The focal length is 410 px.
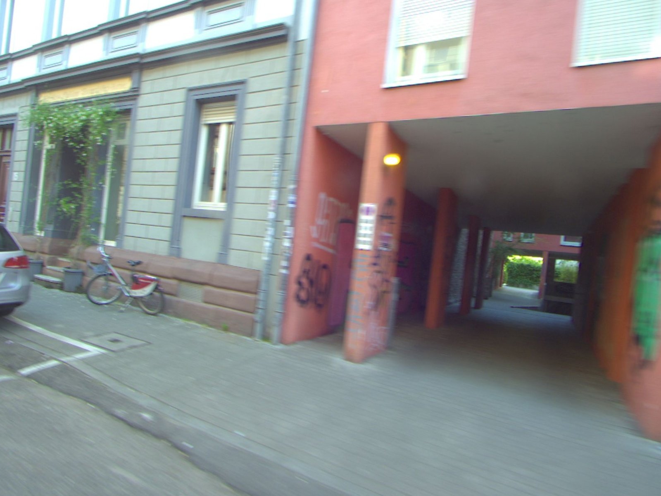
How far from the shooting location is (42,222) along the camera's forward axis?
10019 millimetres

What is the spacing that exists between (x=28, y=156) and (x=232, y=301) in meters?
7.44

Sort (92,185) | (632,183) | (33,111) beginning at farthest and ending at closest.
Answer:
(33,111) → (92,185) → (632,183)

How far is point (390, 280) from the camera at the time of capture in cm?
611

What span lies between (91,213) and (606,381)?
9.70m

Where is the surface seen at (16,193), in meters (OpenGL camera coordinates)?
(-7.92, 1.32, -9.87)

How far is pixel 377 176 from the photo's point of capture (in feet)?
17.9

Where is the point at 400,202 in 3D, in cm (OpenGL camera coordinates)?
(103, 65, -620)

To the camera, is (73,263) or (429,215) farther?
(429,215)

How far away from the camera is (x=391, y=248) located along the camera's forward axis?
608cm

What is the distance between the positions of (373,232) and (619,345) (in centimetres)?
415

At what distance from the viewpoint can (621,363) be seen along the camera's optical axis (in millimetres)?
6253

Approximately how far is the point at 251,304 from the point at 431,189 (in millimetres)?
5279

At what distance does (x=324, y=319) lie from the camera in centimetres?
675

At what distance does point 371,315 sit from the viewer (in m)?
5.56

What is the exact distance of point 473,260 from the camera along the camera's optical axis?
12986 millimetres

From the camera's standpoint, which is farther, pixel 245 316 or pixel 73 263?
pixel 73 263

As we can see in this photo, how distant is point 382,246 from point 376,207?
0.56 meters

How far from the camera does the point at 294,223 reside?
5977 mm

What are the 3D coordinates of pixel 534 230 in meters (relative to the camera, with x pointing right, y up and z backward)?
(7.09, 0.59, -14.72)

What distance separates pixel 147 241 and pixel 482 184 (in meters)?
6.62

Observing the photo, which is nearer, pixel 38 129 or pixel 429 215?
pixel 38 129

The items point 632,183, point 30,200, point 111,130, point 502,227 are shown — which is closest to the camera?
point 632,183
